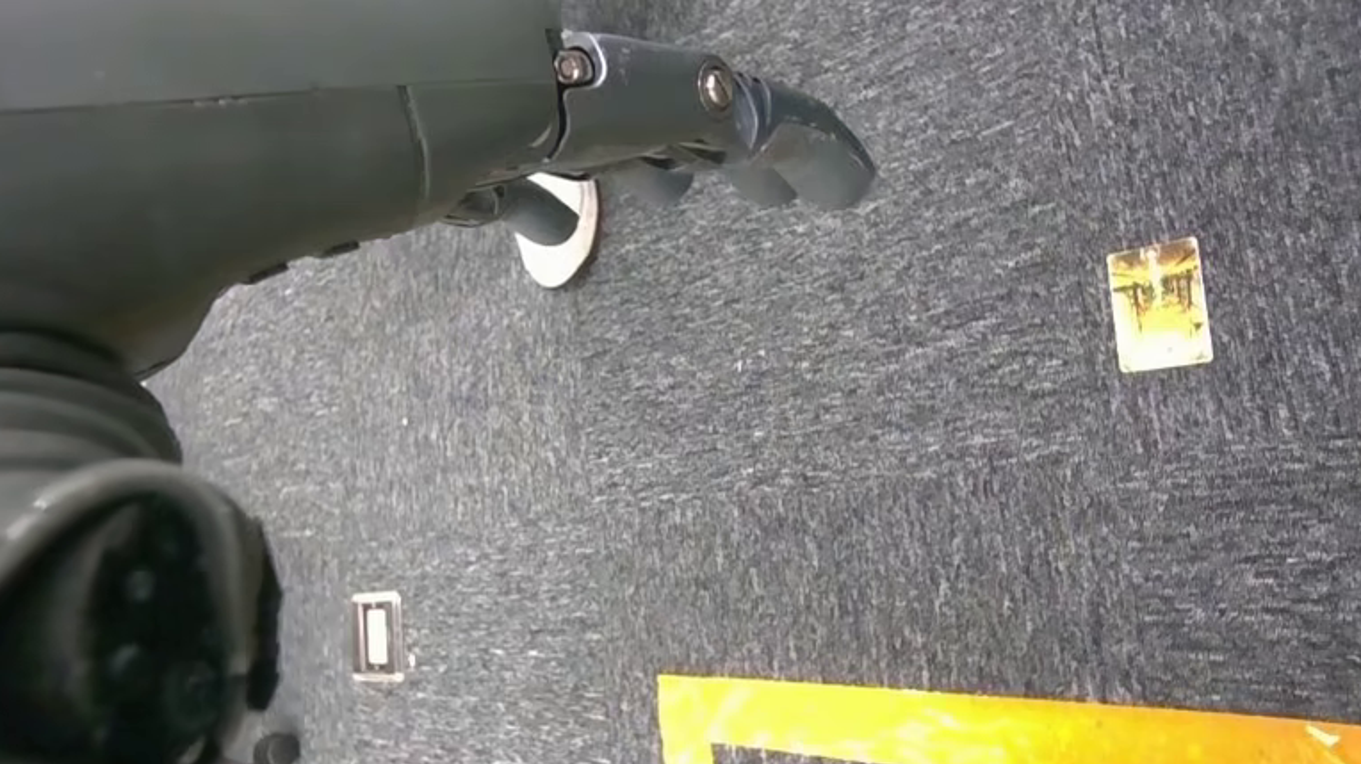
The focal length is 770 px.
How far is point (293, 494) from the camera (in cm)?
123.4
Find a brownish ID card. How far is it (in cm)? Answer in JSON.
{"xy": [1162, 325], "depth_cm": 52.4}
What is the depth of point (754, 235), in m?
0.73
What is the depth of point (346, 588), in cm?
112.6
